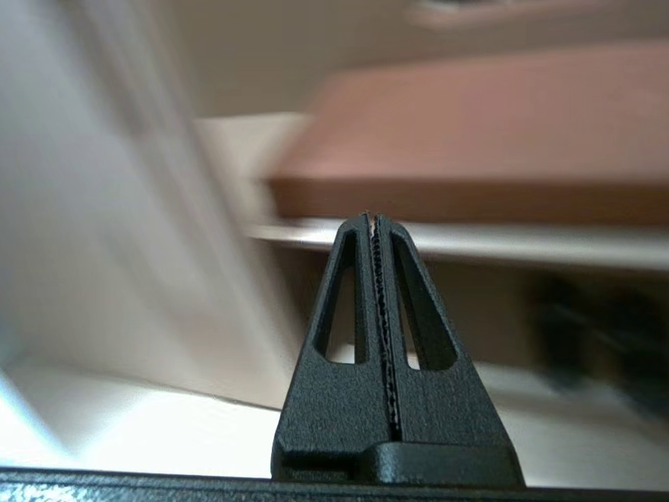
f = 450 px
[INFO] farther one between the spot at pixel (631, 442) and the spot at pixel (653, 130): the spot at pixel (631, 442)
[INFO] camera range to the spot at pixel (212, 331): 0.858 m
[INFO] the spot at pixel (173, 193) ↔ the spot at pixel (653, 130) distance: 0.654 m
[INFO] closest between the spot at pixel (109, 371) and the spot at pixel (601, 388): the spot at pixel (601, 388)
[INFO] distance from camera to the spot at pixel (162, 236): 0.707 m
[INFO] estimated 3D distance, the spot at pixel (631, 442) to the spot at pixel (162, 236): 0.876 m
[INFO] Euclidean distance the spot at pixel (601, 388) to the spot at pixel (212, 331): 0.713 m
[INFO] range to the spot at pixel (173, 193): 0.635 m
